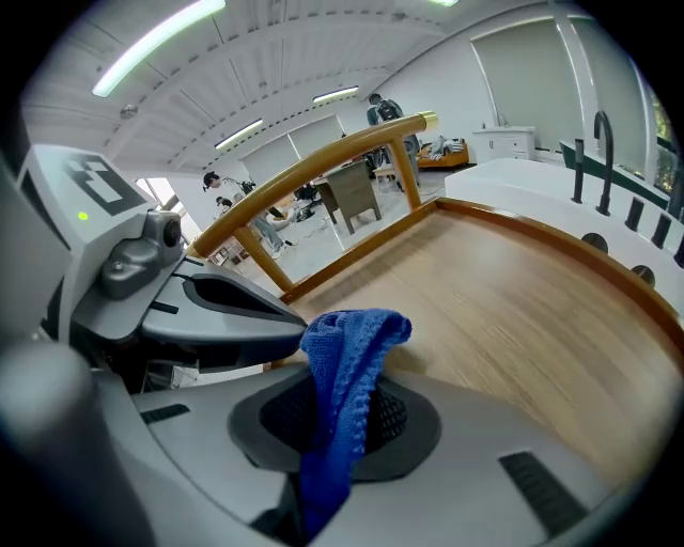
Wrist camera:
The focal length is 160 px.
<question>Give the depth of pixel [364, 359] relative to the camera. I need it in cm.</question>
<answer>7.2 centimetres.</answer>
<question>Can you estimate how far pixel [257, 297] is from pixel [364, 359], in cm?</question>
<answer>8.6 centimetres.</answer>
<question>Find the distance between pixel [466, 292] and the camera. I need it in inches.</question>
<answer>4.3 inches.</answer>
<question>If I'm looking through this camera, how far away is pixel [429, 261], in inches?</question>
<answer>5.9 inches.</answer>
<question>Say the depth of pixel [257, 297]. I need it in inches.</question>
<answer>4.4 inches.</answer>
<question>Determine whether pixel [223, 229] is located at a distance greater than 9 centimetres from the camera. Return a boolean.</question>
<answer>True</answer>
